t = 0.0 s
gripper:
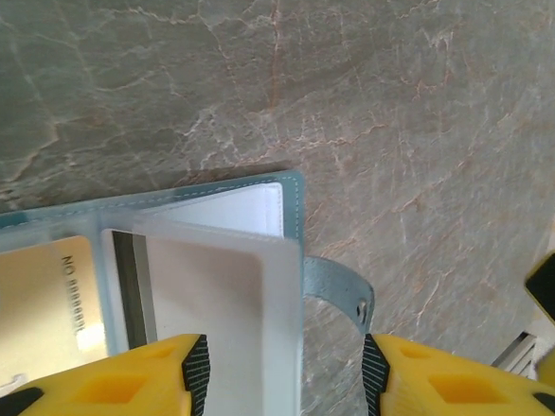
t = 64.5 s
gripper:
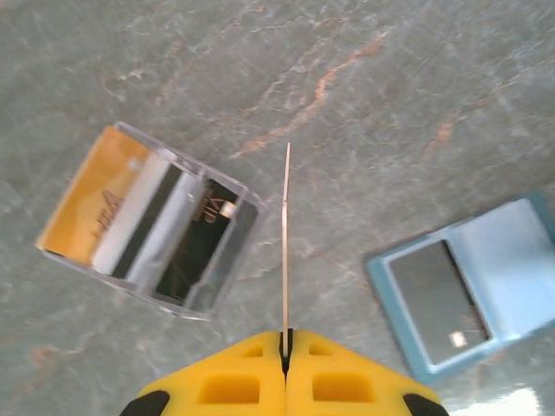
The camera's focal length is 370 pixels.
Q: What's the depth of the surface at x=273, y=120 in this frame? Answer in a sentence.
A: Relative to the camera, the surface at x=273, y=120 sits at a depth of 325 mm.
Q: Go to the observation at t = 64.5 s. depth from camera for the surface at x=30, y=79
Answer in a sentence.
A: In camera coordinates, the surface at x=30, y=79 has a depth of 333 mm.
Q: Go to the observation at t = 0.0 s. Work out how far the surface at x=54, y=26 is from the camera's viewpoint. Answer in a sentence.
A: The estimated depth of the surface at x=54, y=26 from the camera is 99 mm.
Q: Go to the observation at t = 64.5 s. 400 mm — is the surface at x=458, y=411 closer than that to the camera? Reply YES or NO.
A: YES
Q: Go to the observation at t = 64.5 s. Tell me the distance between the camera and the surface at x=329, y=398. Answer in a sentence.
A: Seen from the camera, the surface at x=329, y=398 lies at a depth of 72 mm.
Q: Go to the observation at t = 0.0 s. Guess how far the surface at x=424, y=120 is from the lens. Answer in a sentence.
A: The camera is separated from the surface at x=424, y=120 by 226 mm.
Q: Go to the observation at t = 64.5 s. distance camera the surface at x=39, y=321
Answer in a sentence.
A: From the look of it, the surface at x=39, y=321 is 297 mm from the camera.
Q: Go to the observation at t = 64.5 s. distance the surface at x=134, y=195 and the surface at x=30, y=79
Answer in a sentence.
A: The surface at x=30, y=79 lies at a distance from the surface at x=134, y=195 of about 183 mm.
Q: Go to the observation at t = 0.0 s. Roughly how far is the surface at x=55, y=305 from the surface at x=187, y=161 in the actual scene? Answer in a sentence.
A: The surface at x=187, y=161 lies at a distance from the surface at x=55, y=305 of about 60 mm.
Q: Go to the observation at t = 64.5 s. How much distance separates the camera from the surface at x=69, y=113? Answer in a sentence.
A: The photo places the surface at x=69, y=113 at a depth of 327 mm.
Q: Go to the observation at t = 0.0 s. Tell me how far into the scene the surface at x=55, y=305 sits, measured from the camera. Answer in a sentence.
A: The distance from the camera to the surface at x=55, y=305 is 102 mm.
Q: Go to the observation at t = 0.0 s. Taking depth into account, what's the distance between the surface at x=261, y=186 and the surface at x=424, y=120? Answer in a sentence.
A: The vector from the surface at x=261, y=186 to the surface at x=424, y=120 has a length of 131 mm.
